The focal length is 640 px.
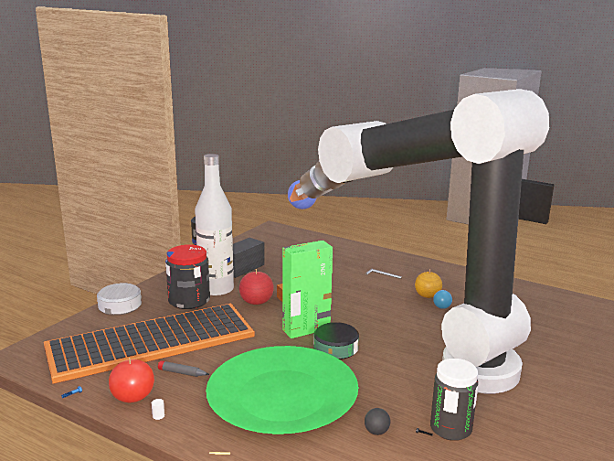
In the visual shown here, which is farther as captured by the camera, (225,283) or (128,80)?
(128,80)

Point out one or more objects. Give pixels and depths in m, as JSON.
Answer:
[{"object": "cap", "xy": [158, 409], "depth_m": 1.006}, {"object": "plate", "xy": [281, 390], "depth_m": 1.078}, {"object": "bottle", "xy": [216, 229], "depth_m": 1.362}, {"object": "keyboard", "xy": [143, 341], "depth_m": 1.204}]

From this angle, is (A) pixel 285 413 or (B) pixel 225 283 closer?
(A) pixel 285 413

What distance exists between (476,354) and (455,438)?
0.522 feet

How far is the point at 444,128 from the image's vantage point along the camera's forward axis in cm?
102.8

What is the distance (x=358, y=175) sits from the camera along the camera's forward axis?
1.197 m

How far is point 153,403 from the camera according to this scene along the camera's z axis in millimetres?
1009

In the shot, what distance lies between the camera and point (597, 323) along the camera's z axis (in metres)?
1.306

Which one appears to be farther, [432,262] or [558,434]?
[432,262]

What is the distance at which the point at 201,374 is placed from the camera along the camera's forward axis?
1.114 m

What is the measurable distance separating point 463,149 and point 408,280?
559mm

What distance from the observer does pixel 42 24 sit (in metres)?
2.488

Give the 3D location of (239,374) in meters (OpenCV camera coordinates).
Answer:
(-0.114, 0.246, 1.110)

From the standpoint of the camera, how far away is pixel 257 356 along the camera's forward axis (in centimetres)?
115.2

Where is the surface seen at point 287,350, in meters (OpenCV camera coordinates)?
(-0.035, 0.217, 1.166)

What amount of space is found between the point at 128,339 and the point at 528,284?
891 mm

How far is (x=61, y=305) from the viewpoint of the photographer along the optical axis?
106.98 inches

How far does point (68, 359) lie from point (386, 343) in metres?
0.572
